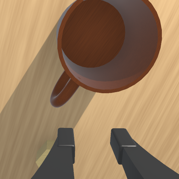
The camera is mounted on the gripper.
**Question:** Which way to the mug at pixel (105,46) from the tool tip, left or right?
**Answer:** Right

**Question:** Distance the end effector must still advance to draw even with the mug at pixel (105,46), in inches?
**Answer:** About 4 inches

